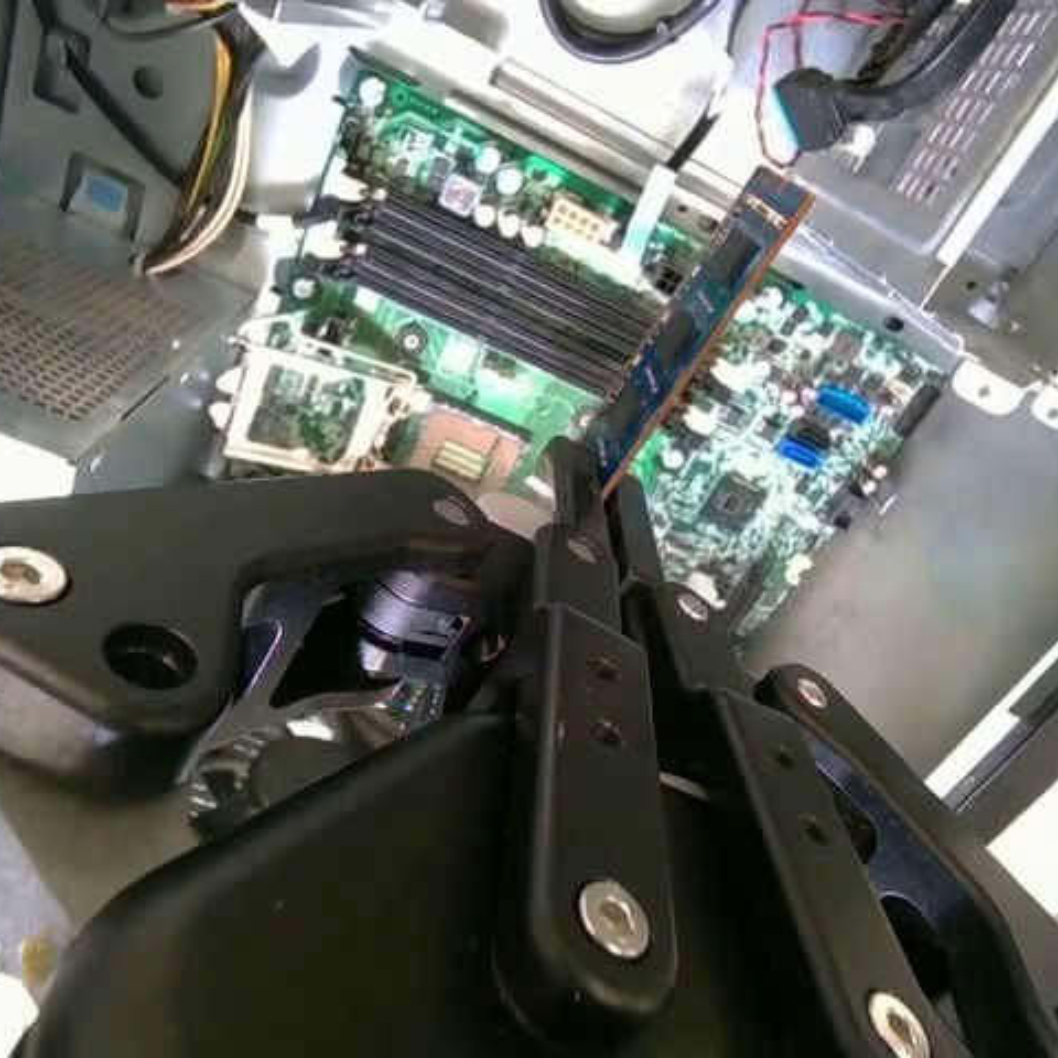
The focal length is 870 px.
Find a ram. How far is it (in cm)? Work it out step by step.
Position in the image: (695, 331)
Endpoints: (600, 463), (788, 180)
Size in pixels = √((788 - 600)² + (463 - 180)²) = 340 px
True size ≈ 5.8 cm
Distance from the camera = focal length · true size / size in pixels = 870 · 5.8 / 340 = 14.8 cm
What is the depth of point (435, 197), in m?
0.304
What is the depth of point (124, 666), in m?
0.070
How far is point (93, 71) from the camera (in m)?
0.293
